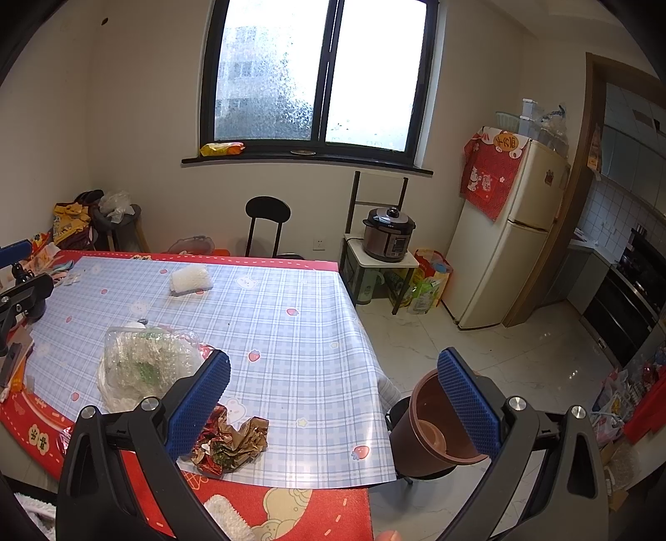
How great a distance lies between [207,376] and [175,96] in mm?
1592

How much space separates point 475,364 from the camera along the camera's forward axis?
1.413 metres

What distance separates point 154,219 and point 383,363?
5.515 ft

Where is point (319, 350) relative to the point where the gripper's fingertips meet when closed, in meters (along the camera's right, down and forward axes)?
(-0.026, 0.123, 0.409)

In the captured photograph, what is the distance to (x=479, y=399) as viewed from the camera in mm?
74

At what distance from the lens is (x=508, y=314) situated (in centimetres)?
168.6

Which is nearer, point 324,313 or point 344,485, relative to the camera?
point 344,485

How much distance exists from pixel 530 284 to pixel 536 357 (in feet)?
1.964

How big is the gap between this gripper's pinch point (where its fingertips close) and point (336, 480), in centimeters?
33.7

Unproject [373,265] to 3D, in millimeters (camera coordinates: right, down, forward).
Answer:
(231, -63, 1413)

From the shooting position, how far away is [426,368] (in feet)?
4.529

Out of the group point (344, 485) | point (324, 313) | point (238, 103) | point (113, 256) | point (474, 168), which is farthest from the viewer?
point (474, 168)

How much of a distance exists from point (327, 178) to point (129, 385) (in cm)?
145.2

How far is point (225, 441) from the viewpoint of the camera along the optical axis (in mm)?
307

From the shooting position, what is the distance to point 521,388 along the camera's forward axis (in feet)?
4.058

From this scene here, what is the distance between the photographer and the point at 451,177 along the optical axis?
1.596 m

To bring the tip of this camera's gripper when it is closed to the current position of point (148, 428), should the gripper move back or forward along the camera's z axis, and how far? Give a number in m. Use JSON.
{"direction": "back", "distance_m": 0.077}

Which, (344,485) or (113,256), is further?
(113,256)

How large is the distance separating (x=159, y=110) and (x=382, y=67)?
1.383 metres

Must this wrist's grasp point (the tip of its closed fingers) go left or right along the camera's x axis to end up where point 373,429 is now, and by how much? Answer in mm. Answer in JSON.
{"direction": "right", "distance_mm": 68}

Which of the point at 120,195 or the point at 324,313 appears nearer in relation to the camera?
the point at 324,313

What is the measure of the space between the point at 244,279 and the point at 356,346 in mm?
378

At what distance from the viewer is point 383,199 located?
5.351 feet

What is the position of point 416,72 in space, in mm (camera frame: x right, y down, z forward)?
(576, -1387, 1252)

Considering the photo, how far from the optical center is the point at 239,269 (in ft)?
2.435

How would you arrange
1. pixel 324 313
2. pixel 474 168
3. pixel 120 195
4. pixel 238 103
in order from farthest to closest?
pixel 474 168
pixel 238 103
pixel 120 195
pixel 324 313

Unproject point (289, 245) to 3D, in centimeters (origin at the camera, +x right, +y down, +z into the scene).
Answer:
(-28.7, -20.9, 170.9)
